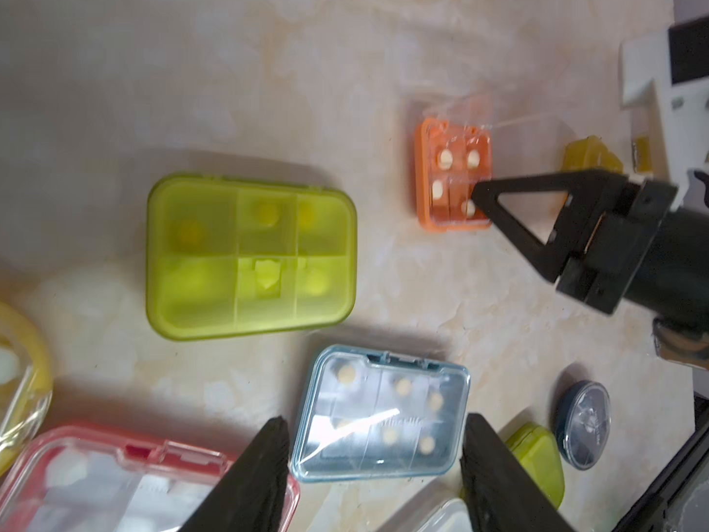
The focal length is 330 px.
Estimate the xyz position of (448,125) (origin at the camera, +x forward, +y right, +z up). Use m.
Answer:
(0.216, 0.064, 0.089)

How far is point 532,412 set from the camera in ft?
0.957

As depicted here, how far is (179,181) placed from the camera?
5.69 inches

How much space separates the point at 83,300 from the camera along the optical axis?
0.483 feet

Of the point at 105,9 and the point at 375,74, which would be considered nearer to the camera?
the point at 105,9

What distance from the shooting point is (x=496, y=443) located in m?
0.081

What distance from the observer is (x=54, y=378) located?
0.473 feet

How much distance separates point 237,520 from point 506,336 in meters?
0.255

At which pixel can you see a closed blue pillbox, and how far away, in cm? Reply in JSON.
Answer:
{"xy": [381, 411], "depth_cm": 19.6}

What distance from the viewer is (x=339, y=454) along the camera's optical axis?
18.4 cm

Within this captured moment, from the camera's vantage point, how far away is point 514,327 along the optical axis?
27.7 cm

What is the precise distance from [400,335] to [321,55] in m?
0.170

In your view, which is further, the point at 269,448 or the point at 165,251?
the point at 165,251

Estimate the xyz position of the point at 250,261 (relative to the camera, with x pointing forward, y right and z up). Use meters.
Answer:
(0.158, -0.049, 0.002)

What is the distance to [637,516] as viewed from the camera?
0.386 m

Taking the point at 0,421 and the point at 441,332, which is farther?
the point at 441,332

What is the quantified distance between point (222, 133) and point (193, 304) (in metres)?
0.081

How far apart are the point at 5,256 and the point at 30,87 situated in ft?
0.212
